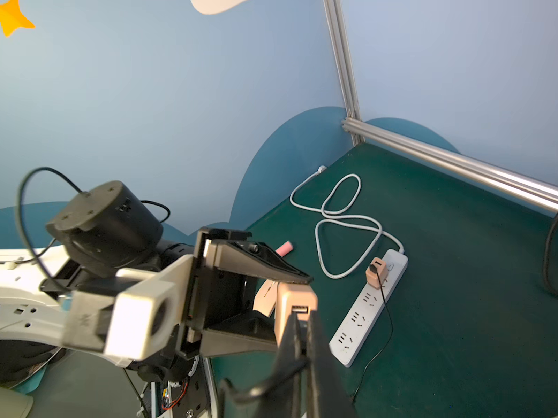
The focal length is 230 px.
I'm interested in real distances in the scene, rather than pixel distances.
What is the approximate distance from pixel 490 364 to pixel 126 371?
747mm

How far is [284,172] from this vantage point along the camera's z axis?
2.650ft

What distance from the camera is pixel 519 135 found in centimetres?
41.8

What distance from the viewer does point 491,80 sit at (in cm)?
41.1

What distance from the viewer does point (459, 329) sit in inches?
15.50

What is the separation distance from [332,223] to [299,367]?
0.614 metres

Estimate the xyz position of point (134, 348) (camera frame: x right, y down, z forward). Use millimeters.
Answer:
(-75, 68, 133)

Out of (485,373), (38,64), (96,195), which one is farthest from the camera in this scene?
(38,64)

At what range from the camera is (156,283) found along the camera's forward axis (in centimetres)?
15.8

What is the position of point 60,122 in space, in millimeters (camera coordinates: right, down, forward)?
(-469, -175, 539)

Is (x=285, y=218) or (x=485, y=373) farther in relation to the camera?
(x=285, y=218)

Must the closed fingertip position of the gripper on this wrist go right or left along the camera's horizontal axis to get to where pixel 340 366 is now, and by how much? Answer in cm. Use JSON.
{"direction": "right", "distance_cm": 10.1}

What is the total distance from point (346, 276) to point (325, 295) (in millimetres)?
63

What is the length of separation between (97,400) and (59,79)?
0.662 m

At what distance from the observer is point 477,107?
458 mm

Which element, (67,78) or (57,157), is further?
(57,157)

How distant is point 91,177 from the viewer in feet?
1.979

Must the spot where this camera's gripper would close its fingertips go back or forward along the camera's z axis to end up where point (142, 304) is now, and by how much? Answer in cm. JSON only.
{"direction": "forward", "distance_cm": 3.8}

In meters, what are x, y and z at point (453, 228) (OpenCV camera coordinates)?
(0.404, 0.041, 0.511)

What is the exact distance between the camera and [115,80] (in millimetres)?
543

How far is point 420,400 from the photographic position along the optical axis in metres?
0.360

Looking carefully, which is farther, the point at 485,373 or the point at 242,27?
the point at 242,27

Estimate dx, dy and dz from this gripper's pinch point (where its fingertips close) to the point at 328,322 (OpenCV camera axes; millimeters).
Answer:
(92, 172, 396)

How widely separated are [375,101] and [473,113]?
0.304 metres

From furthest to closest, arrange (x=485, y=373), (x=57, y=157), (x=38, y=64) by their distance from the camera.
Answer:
1. (x=57, y=157)
2. (x=38, y=64)
3. (x=485, y=373)

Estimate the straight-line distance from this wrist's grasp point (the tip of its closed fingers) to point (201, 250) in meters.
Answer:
0.151

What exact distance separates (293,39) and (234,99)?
231mm
